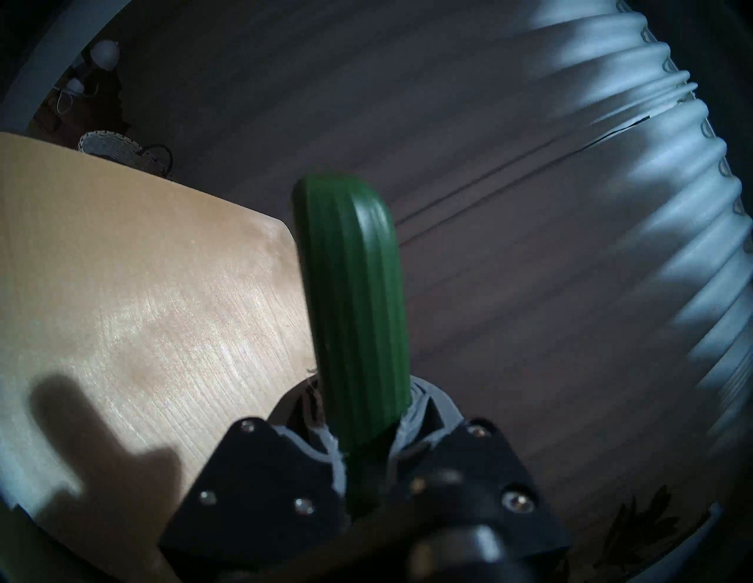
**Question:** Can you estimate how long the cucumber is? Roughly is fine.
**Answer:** 8 cm

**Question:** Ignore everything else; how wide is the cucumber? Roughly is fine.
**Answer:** 3 cm

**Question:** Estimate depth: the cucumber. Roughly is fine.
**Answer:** 7 cm

